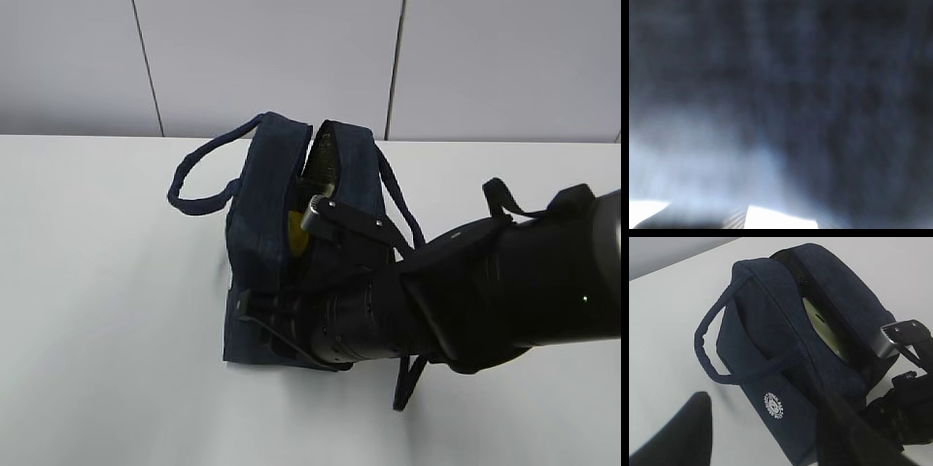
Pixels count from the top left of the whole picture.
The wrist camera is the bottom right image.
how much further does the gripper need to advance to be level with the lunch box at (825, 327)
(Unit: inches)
10.6 inches.
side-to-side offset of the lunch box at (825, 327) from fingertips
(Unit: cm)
Right 7.2 centimeters.
